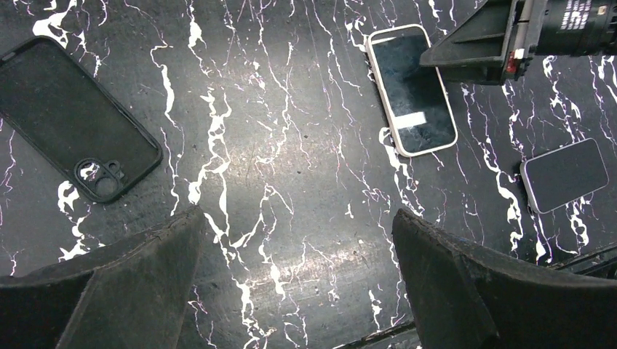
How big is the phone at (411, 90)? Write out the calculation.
True span ≈ 15.3 cm
Edges: (393, 28), (430, 151)
Span in pixels = √((430 - 393)² + (151 - 28)²) = 128 px
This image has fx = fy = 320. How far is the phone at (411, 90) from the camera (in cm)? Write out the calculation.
Depth = focal length × true span / span in pixels = 320 × 15.3 / 128 = 38.2 cm
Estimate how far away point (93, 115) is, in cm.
28.2
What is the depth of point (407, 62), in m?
0.369
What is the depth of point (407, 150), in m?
0.356
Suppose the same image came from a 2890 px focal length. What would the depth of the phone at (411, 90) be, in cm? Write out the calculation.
Depth = focal length × true span / span in pixels = 2890 × 15.3 / 128 = 345.4 cm
